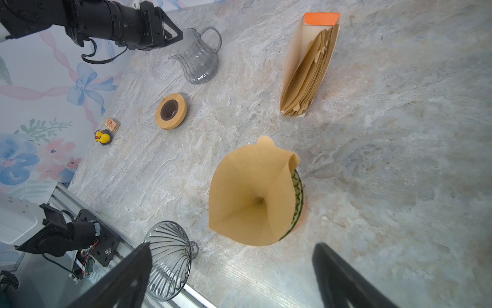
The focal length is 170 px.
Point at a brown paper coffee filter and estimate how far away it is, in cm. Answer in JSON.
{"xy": [252, 197], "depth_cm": 22.5}
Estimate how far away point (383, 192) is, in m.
0.268
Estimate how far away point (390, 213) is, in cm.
25.7
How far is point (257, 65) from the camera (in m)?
0.436
